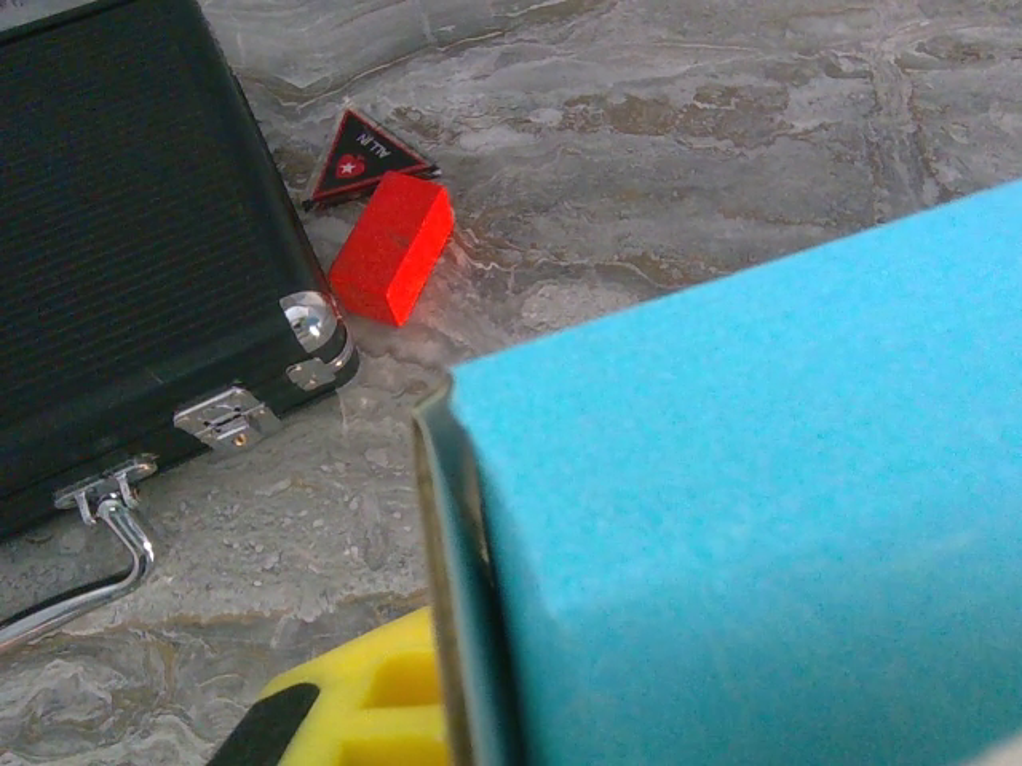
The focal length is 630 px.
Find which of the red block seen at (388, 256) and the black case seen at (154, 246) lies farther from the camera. The red block is further away.
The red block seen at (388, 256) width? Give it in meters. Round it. 0.04 m wide.
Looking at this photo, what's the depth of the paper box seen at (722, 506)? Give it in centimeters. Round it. Its depth is about 6 cm.
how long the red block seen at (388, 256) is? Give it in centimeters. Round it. It's 7 cm long.
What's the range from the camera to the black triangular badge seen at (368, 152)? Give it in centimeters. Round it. Approximately 31 cm.
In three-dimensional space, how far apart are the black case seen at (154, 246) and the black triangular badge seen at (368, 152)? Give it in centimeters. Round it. Straight line: 12 cm.
